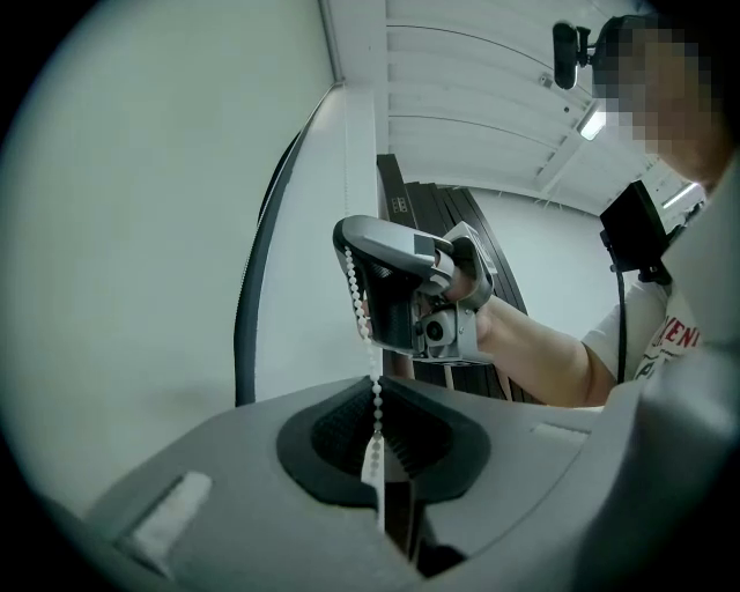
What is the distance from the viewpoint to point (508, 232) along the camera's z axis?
1.53 m

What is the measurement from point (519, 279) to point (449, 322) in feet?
6.09

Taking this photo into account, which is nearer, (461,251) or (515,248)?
(461,251)

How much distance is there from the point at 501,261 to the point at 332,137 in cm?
70.8

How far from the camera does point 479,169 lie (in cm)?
148.7

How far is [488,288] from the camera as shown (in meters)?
0.15

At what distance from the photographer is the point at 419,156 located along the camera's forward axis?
147.2 centimetres

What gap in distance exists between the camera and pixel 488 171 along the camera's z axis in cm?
148.6

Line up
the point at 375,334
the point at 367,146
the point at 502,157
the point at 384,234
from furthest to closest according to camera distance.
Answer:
1. the point at 502,157
2. the point at 367,146
3. the point at 375,334
4. the point at 384,234

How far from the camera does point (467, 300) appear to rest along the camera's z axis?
0.15 m

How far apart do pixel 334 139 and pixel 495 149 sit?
72.78 inches

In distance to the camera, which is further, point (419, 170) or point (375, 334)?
point (419, 170)

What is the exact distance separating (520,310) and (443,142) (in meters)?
1.74

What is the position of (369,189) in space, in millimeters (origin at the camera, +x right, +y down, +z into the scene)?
(-5, -263, 404)

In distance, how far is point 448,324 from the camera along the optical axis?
0.473ft

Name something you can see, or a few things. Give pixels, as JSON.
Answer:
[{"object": "bead chain", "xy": [364, 332]}]

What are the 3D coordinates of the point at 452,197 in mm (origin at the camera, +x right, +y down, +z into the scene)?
(300, -352, 562)

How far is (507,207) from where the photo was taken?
5.302 feet
